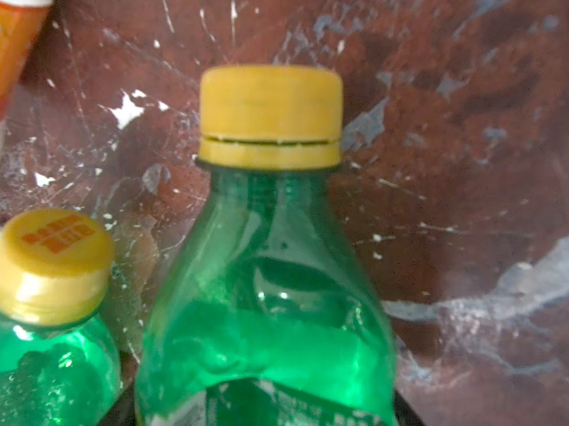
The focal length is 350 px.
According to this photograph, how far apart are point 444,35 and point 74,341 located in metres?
0.133

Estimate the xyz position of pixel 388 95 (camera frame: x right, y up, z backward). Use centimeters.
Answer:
(2.7, 3.0, -9.4)

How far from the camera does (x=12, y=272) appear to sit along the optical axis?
8.3cm

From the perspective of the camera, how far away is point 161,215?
12.1cm

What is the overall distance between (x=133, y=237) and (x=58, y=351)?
1.62 inches

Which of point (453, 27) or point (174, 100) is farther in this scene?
point (174, 100)

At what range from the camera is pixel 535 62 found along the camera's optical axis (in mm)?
85

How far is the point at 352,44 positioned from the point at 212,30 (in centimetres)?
4.1

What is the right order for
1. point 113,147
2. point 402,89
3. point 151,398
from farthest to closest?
point 113,147
point 402,89
point 151,398

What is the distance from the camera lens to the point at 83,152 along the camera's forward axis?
122 mm

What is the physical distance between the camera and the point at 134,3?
102mm

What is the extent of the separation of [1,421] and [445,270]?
0.131m

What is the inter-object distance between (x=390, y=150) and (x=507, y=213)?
3.3 centimetres

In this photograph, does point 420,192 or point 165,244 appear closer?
point 420,192

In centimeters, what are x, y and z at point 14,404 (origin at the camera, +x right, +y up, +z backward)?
(-7.7, -5.1, -9.5)

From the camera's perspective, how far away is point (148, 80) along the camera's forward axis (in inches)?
4.25

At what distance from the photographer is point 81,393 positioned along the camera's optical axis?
4.27 inches

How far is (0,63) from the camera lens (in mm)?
88

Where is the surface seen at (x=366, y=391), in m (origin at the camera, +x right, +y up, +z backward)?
(0.016, -0.033, -0.072)

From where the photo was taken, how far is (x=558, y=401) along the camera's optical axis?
107 millimetres

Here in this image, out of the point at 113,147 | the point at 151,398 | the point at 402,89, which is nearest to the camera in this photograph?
the point at 151,398

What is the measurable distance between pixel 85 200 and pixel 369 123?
10.6 centimetres
